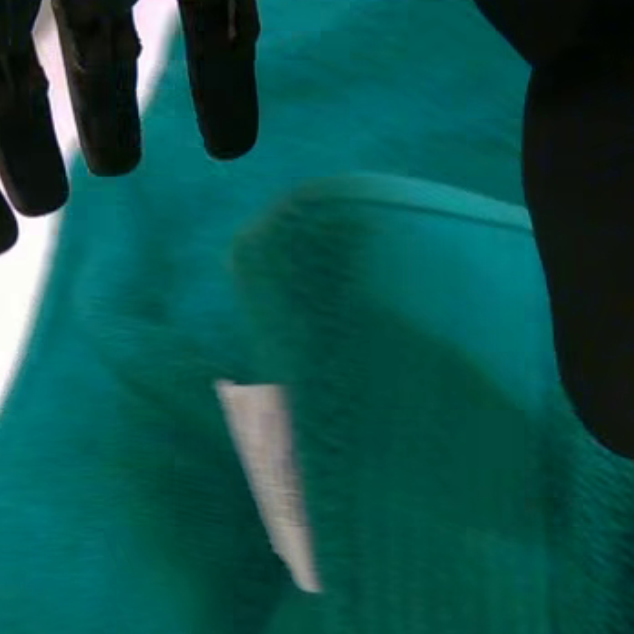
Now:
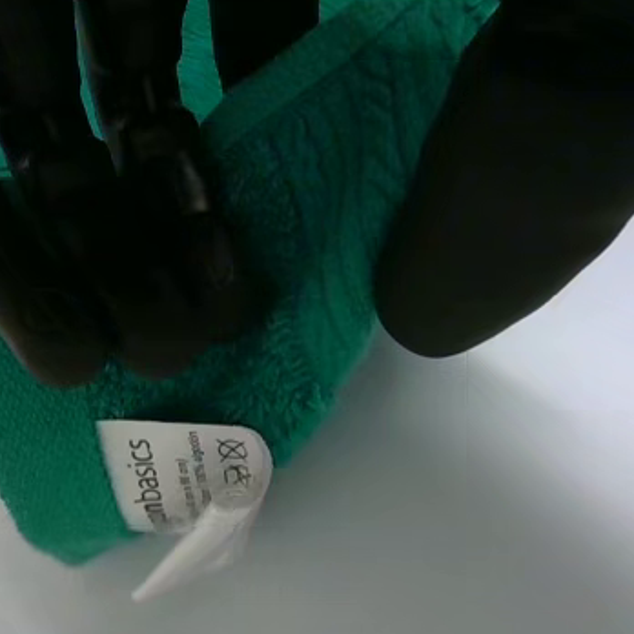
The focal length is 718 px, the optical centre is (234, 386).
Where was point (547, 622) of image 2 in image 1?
out of view
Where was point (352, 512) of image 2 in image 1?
out of view
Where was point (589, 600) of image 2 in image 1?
out of view
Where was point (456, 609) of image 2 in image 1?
out of view
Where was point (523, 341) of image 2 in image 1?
out of view
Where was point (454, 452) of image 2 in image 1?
out of view
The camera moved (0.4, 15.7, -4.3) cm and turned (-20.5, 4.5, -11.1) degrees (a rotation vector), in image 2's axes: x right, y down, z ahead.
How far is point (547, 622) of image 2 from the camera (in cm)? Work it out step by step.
Match in image 1: out of view, so can't triangulate
Depth ≈ 23.5 cm
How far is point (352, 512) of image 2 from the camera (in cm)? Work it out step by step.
Match in image 1: out of view, so can't triangulate
Depth ≈ 25.4 cm
